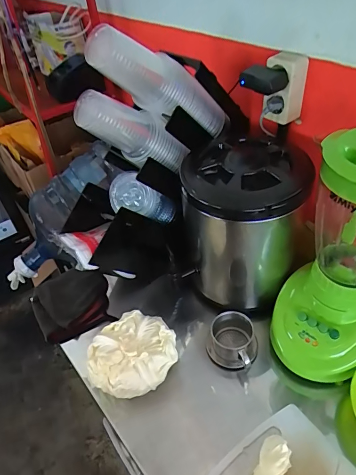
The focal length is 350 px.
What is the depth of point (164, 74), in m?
0.573
